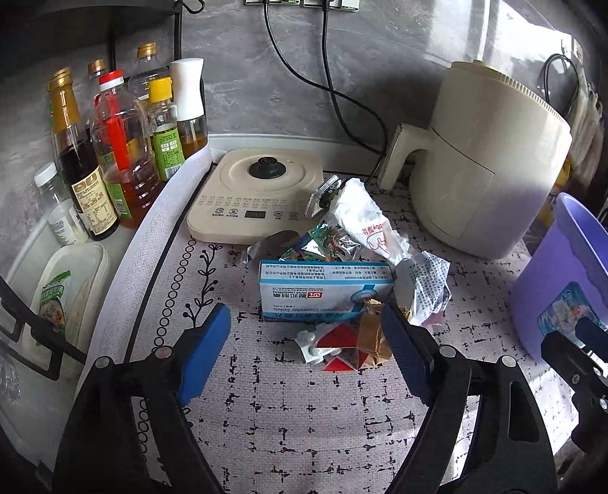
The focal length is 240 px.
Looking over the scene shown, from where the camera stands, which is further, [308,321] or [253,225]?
[253,225]

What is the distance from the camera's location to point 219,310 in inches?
3.97

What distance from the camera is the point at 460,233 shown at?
0.881 feet

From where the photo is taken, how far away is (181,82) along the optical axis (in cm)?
24.9

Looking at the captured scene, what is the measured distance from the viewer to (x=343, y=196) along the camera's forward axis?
0.723 feet

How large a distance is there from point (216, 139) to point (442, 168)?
38.1cm

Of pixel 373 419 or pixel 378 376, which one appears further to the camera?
pixel 378 376

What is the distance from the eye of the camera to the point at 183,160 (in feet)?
1.042

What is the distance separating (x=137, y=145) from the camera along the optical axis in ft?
0.716

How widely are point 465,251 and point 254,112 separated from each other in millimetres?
412

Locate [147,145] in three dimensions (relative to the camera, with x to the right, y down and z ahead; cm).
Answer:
(-20.2, -13.0, 23.3)

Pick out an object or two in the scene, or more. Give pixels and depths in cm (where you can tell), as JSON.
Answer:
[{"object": "plastic container", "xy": [70, 299]}, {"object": "foil wrapper", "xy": [327, 243], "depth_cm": 22.9}, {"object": "crumpled white bag", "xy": [365, 220], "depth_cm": 22.8}]

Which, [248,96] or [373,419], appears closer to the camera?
[373,419]

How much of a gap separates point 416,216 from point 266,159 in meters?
0.250

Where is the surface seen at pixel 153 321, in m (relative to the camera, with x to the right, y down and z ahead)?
(-0.149, 0.074, 0.190)

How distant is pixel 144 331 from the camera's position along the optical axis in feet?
0.593

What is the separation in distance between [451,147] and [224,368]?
13.53 inches

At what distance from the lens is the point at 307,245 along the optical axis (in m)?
0.224
